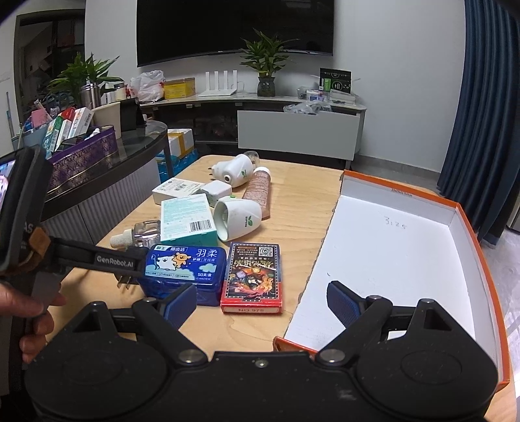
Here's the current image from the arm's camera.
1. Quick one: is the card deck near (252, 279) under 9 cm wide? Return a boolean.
true
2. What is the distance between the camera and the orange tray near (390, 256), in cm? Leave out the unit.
28.7
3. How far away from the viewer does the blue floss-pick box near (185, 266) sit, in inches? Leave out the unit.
9.2
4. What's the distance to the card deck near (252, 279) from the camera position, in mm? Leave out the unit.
240
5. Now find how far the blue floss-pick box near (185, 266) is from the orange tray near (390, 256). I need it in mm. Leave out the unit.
252
